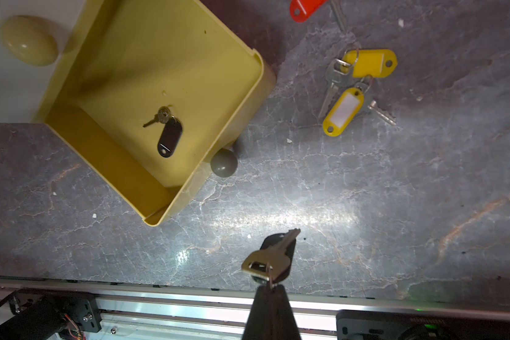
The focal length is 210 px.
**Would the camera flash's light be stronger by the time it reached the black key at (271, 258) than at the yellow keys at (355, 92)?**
yes

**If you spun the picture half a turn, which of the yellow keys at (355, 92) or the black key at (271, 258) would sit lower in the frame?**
the yellow keys

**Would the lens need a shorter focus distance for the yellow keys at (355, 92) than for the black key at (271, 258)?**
no

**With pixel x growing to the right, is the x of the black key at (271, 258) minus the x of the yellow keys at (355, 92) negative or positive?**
negative

